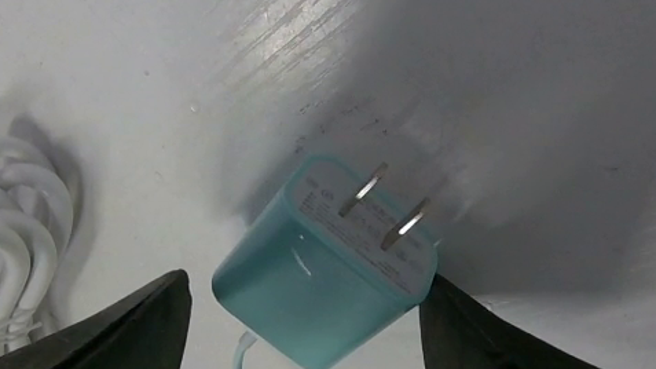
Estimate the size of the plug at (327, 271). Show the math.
Physical size ≈ 4.9 cm
Opposite edges: (269, 342), (390, 197)
Size in pixels = √((390 − 269)² + (342 − 197)²) = 189 px
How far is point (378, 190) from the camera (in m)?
0.132
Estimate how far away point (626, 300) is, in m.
0.127
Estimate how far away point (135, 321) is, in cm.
10.9
